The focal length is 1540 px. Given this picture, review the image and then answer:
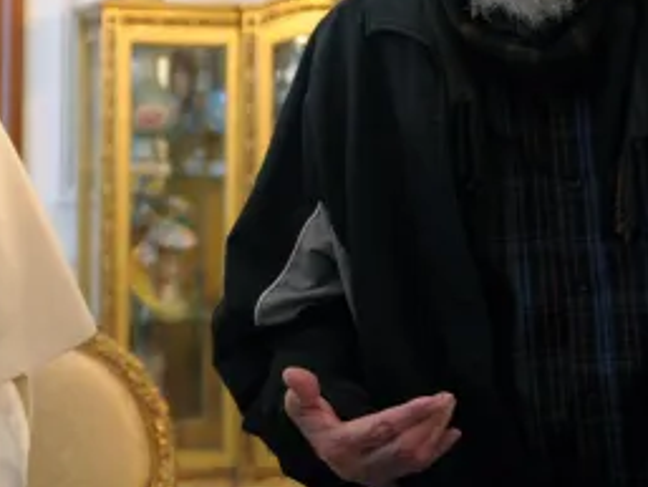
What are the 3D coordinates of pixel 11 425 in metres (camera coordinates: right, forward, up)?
(-0.38, 1.88, -0.22)

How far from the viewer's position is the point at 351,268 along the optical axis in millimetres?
1593

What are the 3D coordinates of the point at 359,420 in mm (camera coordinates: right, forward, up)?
(32, 1457, -165)

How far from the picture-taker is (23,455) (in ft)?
6.12

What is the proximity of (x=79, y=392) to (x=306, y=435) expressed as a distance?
1251 mm

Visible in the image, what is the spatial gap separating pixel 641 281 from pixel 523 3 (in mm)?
309

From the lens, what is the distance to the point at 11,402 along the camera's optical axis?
1920 mm

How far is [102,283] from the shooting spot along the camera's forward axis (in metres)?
5.14

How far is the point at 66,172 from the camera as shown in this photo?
542cm

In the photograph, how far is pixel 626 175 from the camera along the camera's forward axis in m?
1.54

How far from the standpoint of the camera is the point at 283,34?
203 inches

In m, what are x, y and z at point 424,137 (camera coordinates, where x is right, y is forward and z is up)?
(0.10, 1.57, 0.11)

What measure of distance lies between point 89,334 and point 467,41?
0.70 m

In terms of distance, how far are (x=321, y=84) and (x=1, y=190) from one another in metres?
0.53

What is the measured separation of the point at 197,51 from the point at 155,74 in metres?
0.17

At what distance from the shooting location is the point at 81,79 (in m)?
5.29

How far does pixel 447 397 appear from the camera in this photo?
1.41 metres

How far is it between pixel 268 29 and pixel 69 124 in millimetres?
824
